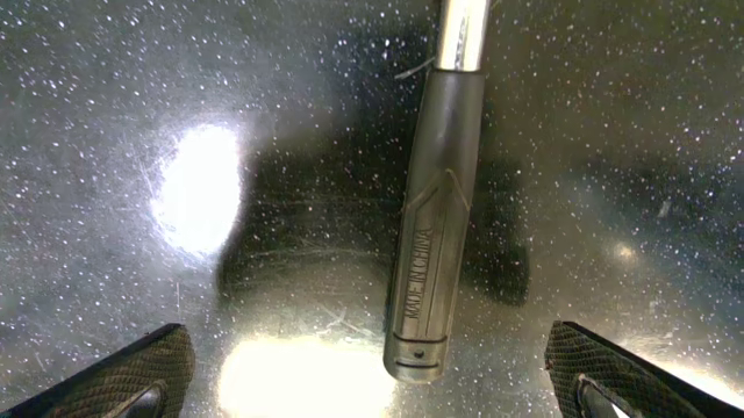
The end effector reaches the hammer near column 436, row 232 with its fingertips after moving two centimetres right, three centimetres up and one centimetre forward.
